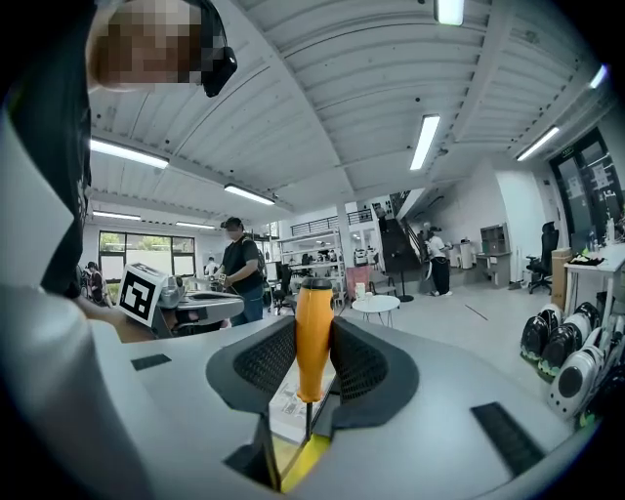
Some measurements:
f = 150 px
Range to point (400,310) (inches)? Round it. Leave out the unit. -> 96
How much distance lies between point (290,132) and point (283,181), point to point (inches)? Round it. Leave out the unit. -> 53
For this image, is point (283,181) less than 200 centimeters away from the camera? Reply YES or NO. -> NO
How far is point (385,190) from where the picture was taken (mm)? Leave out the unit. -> 3585
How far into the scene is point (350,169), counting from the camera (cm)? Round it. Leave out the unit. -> 279
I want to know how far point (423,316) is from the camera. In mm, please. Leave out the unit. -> 1966
